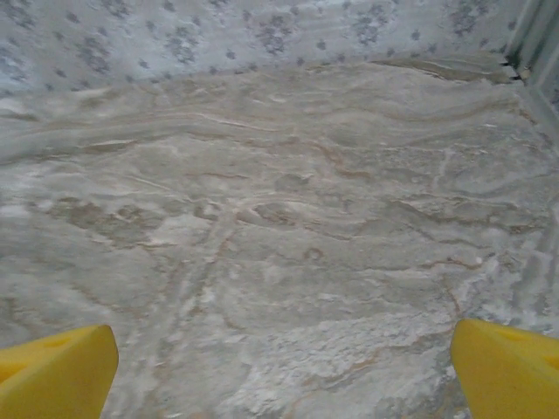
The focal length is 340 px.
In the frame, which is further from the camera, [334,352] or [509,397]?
[334,352]

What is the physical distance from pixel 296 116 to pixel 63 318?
28.5 cm

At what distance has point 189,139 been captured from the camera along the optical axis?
36.7 centimetres

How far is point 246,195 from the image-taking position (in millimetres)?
313

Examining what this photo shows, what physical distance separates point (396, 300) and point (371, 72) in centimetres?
28.2

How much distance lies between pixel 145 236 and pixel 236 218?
81 mm

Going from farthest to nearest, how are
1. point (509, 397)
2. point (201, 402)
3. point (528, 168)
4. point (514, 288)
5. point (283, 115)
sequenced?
point (283, 115)
point (528, 168)
point (514, 288)
point (201, 402)
point (509, 397)

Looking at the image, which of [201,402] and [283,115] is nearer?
[201,402]

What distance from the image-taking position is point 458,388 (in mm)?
207

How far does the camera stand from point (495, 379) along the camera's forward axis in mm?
77

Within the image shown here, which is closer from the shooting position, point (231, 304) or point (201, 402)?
point (201, 402)

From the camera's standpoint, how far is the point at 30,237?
310 millimetres

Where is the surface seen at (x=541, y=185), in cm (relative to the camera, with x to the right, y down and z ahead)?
(22.2, -2.1, 28.8)

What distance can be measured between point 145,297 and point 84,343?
0.643ft

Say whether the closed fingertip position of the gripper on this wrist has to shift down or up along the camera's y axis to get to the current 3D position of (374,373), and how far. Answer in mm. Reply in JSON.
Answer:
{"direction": "down", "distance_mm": 69}

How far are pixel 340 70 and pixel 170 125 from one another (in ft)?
0.698

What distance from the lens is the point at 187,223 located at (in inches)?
11.88

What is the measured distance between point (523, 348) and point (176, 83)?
44.8 centimetres

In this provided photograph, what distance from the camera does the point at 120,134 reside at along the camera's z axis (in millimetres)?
384

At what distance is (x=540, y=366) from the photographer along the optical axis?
0.065 metres

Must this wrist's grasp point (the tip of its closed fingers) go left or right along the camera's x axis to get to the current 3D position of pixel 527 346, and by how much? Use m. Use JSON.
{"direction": "right", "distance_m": 0.052}

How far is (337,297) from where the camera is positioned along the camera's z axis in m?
0.249

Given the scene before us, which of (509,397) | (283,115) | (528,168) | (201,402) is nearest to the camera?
(509,397)

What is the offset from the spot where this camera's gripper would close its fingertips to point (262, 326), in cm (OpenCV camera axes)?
(-1.4, 4.7, 14.9)

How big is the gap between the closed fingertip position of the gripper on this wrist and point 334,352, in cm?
15.0

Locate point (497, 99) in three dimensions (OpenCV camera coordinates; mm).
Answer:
(229, -117, 357)

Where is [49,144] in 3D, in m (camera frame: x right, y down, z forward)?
(-0.265, -0.075, 0.388)
